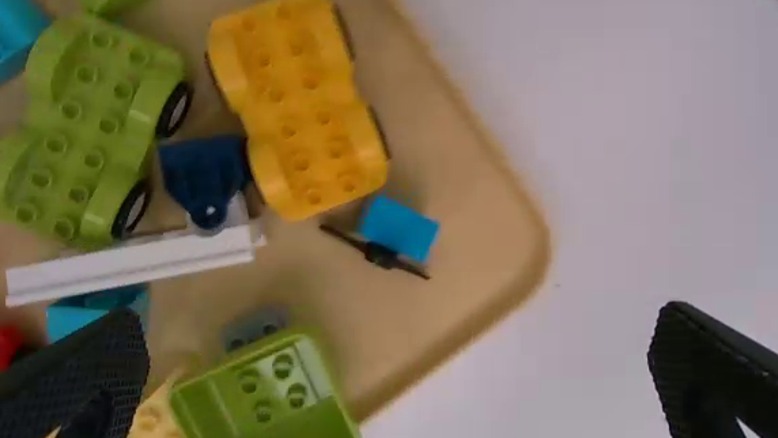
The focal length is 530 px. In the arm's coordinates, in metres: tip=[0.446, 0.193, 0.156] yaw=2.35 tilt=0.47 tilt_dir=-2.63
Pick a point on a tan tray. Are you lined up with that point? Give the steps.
Tan tray: pixel (391, 324)
Where the gripper would land: (352, 209)
Error right in the image: about 0.020 m
Error up in the image: about -0.061 m
Image right, in the arm's axes = (cos(yaw), sin(yaw)) = (cos(2.35), sin(2.35)) = (-0.703, 0.711)
Image up, in the arm's axes = (-sin(yaw), cos(yaw)) = (-0.711, -0.703)
Move = error right * image right + error up * image up = 0.020 * (-0.703, 0.711) + (-0.061) * (-0.711, -0.703) = (0.029, 0.057) m
Target = tip + move = (0.446, 0.193) + (0.029, 0.057) = (0.475, 0.250) m
Distance to move = sqrt(0.029^2 + 0.057^2) = 0.064 m
Lined up (within 0.02 m)? 0.064 >= 0.02, so no
